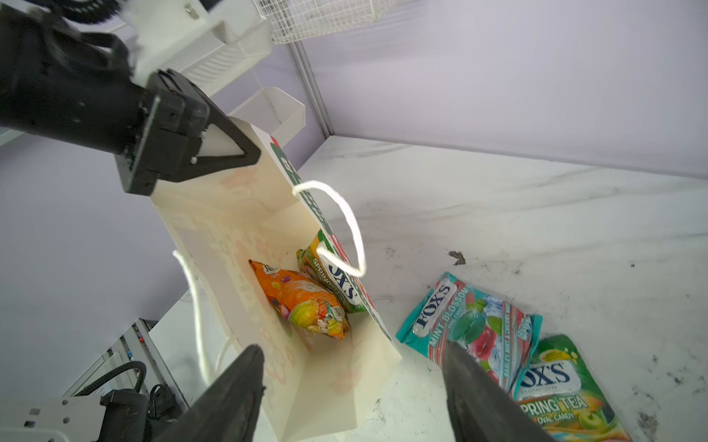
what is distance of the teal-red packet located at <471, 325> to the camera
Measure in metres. 0.327 metres, roughly.
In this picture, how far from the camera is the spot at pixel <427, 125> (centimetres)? It's 64.8 centimetres away.
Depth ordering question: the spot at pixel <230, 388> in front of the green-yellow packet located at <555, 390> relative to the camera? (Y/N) Y
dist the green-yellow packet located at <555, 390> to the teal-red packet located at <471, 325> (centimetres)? It's about 9.9 centimetres.
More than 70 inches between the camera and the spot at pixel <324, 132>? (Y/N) N
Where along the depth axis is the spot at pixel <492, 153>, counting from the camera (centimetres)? 59.6 centimetres from the camera.
